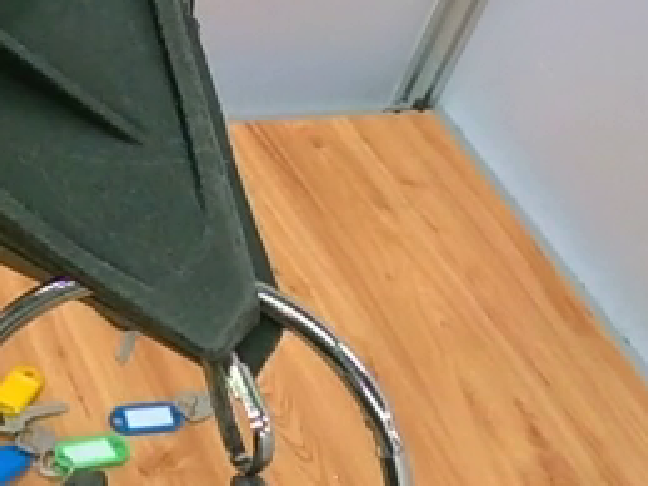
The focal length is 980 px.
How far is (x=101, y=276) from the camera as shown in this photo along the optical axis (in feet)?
0.475

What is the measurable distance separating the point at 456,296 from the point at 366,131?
0.211 metres

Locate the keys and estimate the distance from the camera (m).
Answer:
(38,437), 0.574 m

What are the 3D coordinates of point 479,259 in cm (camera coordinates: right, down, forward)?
(13.0, 1.6, 85.8)

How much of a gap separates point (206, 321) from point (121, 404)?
0.498 m

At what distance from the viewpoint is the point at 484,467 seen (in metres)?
0.684

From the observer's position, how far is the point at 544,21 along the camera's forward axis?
919 millimetres

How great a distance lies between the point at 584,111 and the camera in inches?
35.03

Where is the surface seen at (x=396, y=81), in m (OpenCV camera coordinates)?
(0.071, -0.161, 1.039)

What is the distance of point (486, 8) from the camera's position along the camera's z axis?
0.976 m

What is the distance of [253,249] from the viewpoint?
0.152 metres

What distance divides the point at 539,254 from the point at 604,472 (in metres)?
0.232

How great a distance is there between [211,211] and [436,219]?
0.740 meters

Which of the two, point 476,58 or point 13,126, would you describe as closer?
point 13,126

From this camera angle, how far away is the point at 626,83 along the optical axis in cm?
85.2

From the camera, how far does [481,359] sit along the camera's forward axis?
76.6cm

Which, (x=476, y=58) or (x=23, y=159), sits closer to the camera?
(x=23, y=159)

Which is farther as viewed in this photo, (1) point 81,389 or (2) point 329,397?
(2) point 329,397
